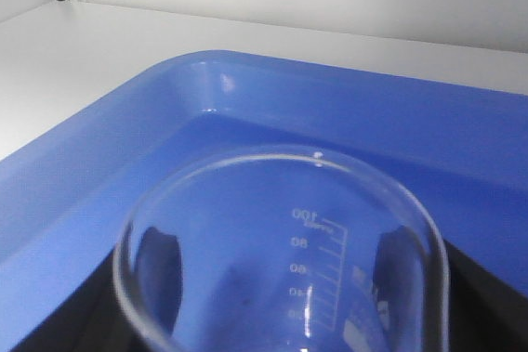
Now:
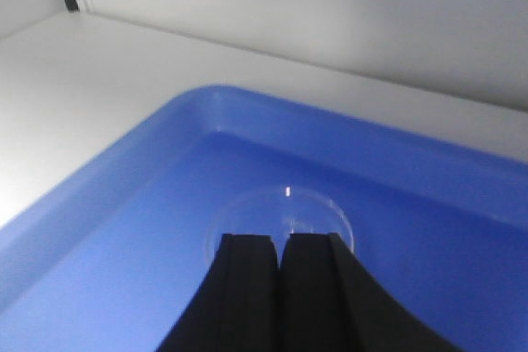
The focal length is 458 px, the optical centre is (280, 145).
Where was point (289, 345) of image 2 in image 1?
on the gripper
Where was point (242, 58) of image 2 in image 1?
[247, 32]
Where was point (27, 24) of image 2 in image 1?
[11, 16]
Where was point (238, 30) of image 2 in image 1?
[243, 0]
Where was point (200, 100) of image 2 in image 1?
[182, 71]
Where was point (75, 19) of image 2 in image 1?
[64, 8]
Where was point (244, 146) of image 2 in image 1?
[242, 129]
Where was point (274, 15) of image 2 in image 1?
out of view
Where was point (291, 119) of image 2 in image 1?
[302, 86]
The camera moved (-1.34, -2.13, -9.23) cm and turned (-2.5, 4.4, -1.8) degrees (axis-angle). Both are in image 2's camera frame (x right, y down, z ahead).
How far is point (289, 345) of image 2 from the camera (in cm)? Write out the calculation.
Same point in image 1: it moves with the camera, so can't triangulate
Depth ≈ 7.5 cm
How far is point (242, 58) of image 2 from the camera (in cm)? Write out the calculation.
Same point in image 1: (247, 32)
Lens distortion: small
Corrected for the turn = (247, 32) rotated by (2.5, -4.4, 1.8) degrees = (215, 8)
Parallax in y = 8 - 58 = -50 px
Pixels from centre = 8 - 145 = -137 px
Depth = (focal length · move down - pixels from centre · move ahead) / parallax = (458 · (-2.13) - (-137) · (-9.23)) / (-50) = (-975.54 - 1264.51) / (-50) = -2240.05 / (-50) = 44.8 cm
